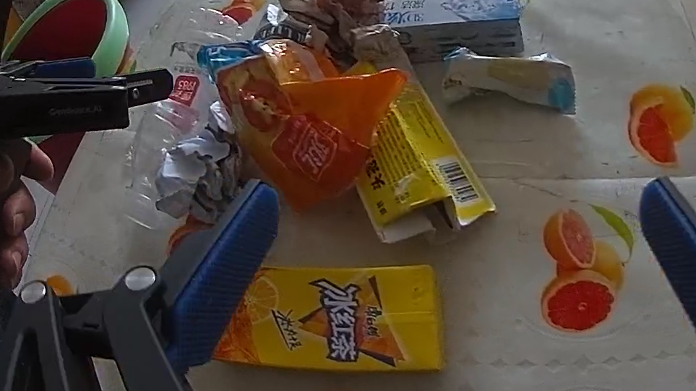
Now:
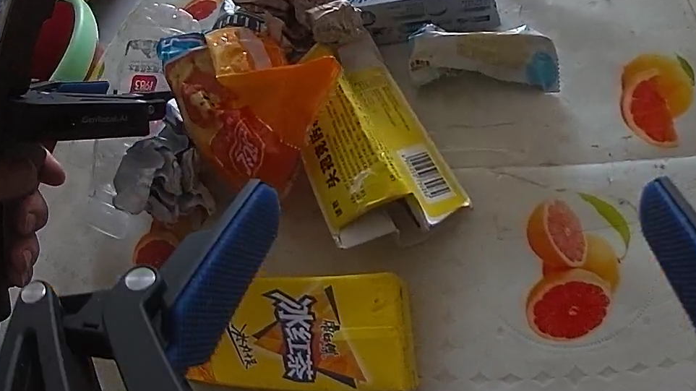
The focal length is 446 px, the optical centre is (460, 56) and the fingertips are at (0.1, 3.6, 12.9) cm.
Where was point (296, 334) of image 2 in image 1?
[341, 318]
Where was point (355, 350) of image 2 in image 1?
[396, 333]
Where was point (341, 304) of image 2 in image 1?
[384, 292]
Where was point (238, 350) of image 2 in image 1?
[283, 333]
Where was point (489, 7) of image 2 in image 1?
[516, 34]
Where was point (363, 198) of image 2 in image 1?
[407, 199]
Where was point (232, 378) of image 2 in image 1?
[276, 359]
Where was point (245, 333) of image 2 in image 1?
[291, 318]
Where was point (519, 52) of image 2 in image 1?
[543, 77]
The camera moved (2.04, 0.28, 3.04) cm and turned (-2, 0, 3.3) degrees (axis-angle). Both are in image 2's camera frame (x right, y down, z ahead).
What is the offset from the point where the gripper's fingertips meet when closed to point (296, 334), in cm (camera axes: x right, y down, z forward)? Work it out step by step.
Same point in image 1: (341, 318)
Lens distortion: too large to triangulate
Depth ≈ 15.3 cm
Right of the camera ≈ -7.0 cm
Down from the camera ≈ 11.8 cm
From the fingertips = (right, down, depth) - fingertips = (-7.0, 11.8, 15.3) - (0.1, 3.6, 12.9) = (-7.1, 8.2, 2.4) cm
If I closed now, would that point be between the fingertips? no
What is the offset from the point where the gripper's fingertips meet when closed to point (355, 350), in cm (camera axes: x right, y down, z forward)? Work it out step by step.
Same point in image 1: (396, 333)
Lens distortion: too large to triangulate
Depth ≈ 14.8 cm
Right of the camera ≈ -4.2 cm
Down from the camera ≈ 11.9 cm
From the fingertips = (right, down, depth) - fingertips = (-4.2, 11.9, 14.8) - (0.1, 3.6, 12.9) = (-4.3, 8.3, 1.9) cm
If I closed now, would that point be between the fingertips? no
